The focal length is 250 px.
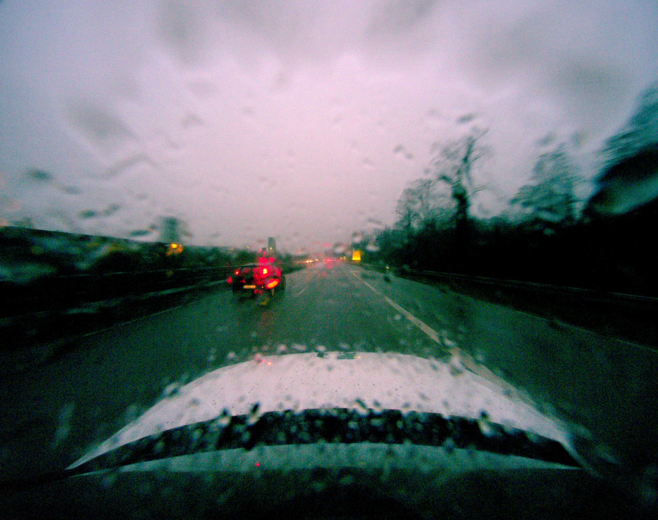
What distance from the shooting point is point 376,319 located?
6.28 metres

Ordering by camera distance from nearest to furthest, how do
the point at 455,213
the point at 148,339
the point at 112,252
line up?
the point at 148,339
the point at 112,252
the point at 455,213

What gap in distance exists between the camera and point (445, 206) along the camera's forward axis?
2853cm

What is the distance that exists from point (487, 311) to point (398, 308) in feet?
8.33

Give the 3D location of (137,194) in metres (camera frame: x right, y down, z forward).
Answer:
(-7.63, -2.45, 9.58)

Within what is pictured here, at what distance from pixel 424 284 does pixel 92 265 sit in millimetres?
27043

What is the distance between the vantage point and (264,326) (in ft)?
19.1

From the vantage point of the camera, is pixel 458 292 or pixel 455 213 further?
pixel 455 213

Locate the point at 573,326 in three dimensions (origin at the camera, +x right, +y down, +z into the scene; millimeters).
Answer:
(5463, 1526, 5616)

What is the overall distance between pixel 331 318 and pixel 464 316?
11.7 ft

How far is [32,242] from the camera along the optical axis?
1256 inches

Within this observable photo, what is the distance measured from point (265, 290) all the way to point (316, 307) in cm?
230

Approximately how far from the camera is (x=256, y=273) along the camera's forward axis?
873 centimetres

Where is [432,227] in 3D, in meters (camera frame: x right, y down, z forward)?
(18.92, -5.95, 47.25)

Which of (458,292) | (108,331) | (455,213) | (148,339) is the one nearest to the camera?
(148,339)

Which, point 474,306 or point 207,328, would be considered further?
point 474,306

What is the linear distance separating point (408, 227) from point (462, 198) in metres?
34.3

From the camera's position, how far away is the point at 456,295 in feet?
34.2

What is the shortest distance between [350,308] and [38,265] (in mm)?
23014

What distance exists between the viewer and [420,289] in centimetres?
1233

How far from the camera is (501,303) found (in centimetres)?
850

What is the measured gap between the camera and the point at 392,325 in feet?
18.9
